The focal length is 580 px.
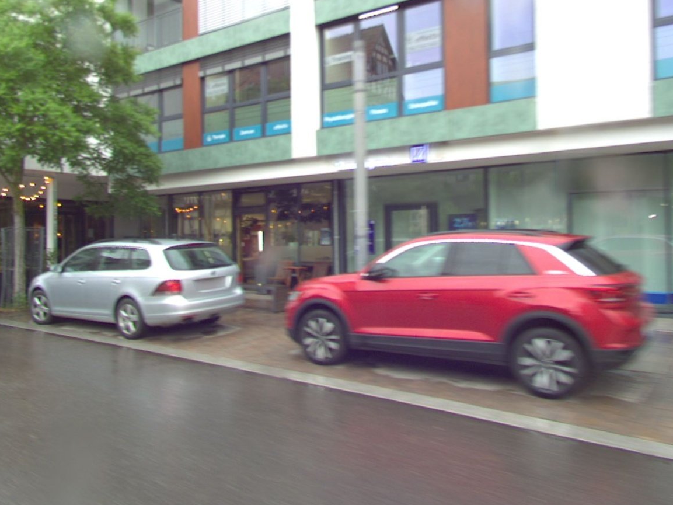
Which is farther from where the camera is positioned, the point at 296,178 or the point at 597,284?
the point at 296,178

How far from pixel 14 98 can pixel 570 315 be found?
934 cm

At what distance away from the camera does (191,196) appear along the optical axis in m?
18.9

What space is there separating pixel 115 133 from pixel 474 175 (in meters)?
8.25

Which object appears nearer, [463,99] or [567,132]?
[567,132]

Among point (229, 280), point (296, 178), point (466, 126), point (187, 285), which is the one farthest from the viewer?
point (296, 178)

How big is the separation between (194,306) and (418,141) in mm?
5748

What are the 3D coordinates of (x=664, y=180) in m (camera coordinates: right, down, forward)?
(5.98, -1.29, 10.69)

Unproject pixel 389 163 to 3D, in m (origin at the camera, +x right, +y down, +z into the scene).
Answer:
(1.11, -1.83, 12.32)

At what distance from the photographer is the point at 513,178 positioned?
41.3ft

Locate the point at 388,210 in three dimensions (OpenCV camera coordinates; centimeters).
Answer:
(143, -113, 1606)

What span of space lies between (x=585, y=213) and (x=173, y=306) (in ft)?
26.9

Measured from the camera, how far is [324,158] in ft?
43.7

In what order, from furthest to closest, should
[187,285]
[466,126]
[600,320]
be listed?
1. [466,126]
2. [187,285]
3. [600,320]

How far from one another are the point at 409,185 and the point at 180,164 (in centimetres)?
624

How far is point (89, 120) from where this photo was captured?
459 inches

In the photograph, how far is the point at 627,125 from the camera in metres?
9.85

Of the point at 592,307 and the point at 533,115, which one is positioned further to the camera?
the point at 533,115

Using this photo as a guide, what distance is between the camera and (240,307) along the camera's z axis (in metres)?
9.22

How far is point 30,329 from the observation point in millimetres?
12448

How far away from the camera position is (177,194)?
17.7m

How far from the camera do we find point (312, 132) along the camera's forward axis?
13.2 meters

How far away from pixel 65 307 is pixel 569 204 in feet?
31.9
